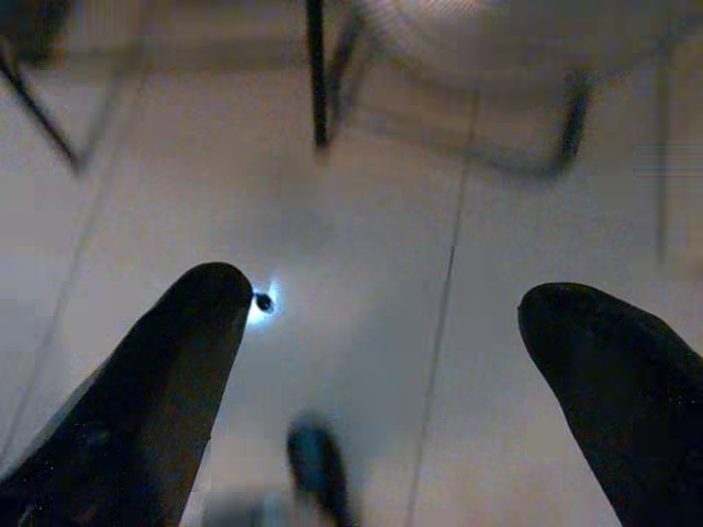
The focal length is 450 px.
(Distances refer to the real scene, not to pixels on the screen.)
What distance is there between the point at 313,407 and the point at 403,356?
0.471ft

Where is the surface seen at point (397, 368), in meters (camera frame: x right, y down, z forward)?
(0.065, 0.150, 0.628)

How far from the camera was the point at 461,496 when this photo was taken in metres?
0.593

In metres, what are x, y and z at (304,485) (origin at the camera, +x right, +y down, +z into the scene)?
(-0.061, 0.299, 0.595)

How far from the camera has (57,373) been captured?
2.102 feet

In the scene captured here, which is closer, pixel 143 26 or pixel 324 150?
pixel 324 150

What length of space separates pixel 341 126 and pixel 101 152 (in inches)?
15.47

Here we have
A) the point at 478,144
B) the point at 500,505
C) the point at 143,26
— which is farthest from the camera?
the point at 143,26

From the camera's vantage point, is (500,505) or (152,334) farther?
(500,505)

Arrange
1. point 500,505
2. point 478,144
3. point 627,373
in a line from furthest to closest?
point 478,144, point 500,505, point 627,373

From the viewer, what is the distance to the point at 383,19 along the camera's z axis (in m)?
0.487

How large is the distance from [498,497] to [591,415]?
0.603m

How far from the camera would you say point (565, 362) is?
8.7 cm

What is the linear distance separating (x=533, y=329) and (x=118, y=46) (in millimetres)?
939

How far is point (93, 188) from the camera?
704mm

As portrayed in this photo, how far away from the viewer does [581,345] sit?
0.082 metres

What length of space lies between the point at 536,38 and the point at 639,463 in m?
0.505

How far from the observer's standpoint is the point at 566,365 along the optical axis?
8.7 cm

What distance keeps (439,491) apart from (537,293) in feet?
1.928

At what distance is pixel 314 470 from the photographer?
1.968 feet

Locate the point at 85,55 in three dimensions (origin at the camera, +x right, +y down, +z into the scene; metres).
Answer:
(-0.478, -0.371, 0.803)

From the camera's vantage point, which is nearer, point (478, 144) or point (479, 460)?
point (479, 460)

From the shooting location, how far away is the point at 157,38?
81.2 centimetres
